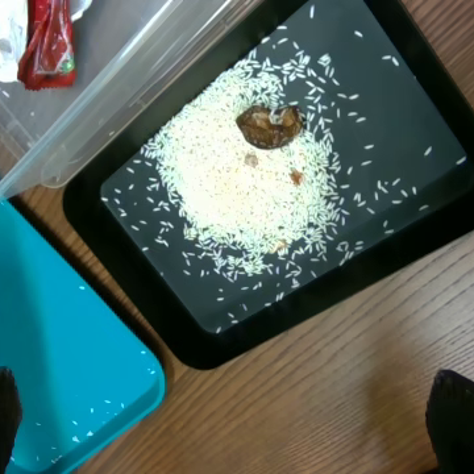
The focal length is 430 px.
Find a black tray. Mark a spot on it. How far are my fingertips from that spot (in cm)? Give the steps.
Where the fingertips would meet: pixel (220, 392), depth ≈ 9.5 cm
Black tray: pixel (191, 307), depth ≈ 37.9 cm
Ahead = object depth − fingertip depth = 37.9 − 9.5 = 28.4 cm
Right of the fingertips ≈ -2.6 cm
Down from the fingertips ≈ 2.9 cm
Total distance = √(ahead² + right² + down²) = √(28.4² + (-2.6)² + 2.9²) = 28.7 cm
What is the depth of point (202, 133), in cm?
32.3
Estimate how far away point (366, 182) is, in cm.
30.4
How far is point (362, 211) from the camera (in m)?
0.311
